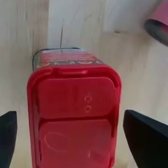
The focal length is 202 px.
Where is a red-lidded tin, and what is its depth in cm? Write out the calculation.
Position in the image: (72, 125)
Opposite edges: (28, 113), (118, 113)
Span in pixels = 118 - 28 = 90 px
Real span: about 4.5 cm
Distance = focal length * real span / span in pixels = 202 * 4.5 / 90 = 10.1 cm
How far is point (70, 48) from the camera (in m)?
0.167
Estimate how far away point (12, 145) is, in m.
0.097
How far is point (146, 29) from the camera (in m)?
0.166
